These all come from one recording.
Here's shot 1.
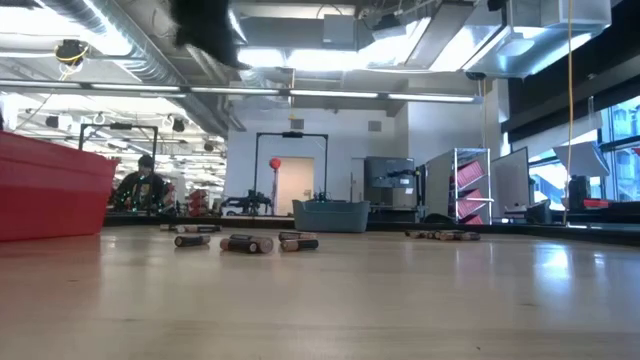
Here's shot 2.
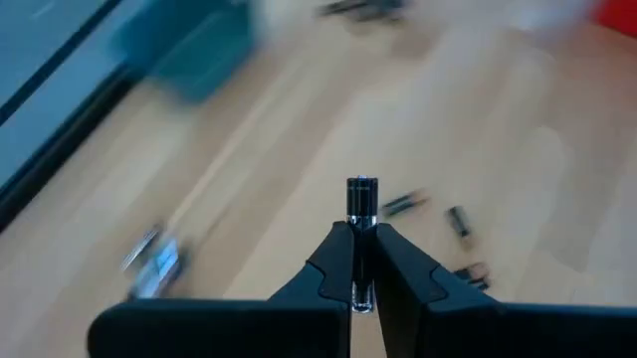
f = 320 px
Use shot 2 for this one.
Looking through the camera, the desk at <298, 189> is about 34.0 cm away.
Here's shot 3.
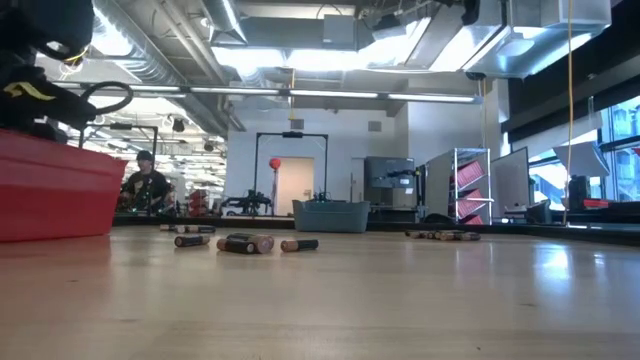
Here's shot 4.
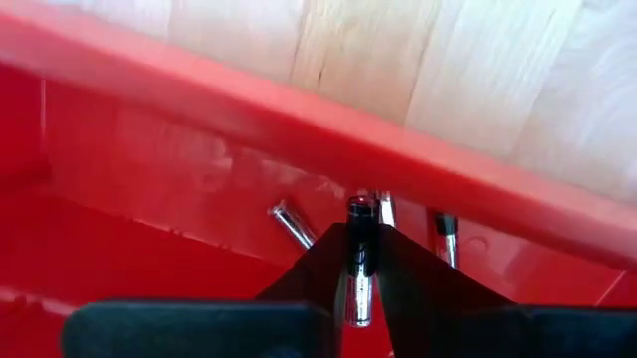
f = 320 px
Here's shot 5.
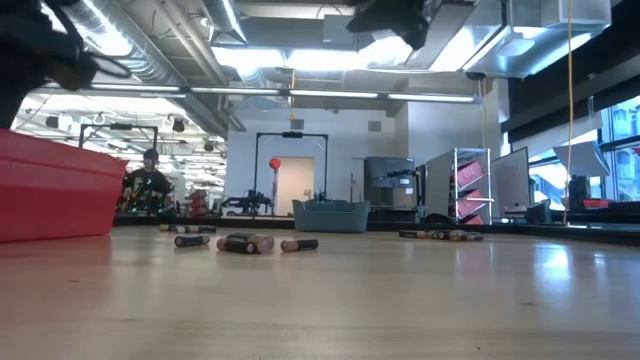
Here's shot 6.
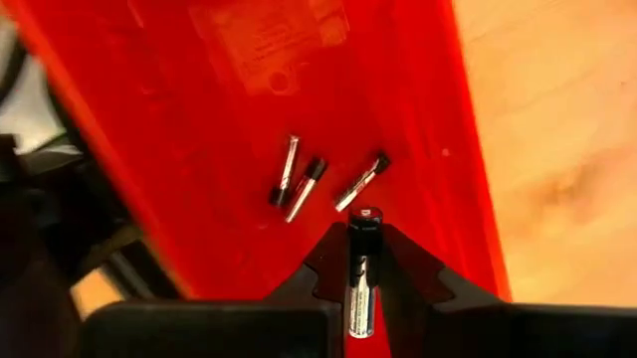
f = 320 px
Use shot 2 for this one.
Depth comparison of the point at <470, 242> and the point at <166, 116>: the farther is the point at <166, 116>.
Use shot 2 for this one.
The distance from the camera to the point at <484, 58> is 38.1 cm.
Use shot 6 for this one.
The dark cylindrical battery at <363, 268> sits 9.5 cm from the camera.
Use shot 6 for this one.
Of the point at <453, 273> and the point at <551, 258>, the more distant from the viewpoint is the point at <551, 258>.
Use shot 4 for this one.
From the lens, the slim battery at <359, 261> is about 10.0 cm away.
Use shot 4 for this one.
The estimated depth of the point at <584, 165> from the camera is 13.0 cm.
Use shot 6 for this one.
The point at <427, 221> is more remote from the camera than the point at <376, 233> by 10.8 cm.
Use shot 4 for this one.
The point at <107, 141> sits 13.4 cm from the camera.
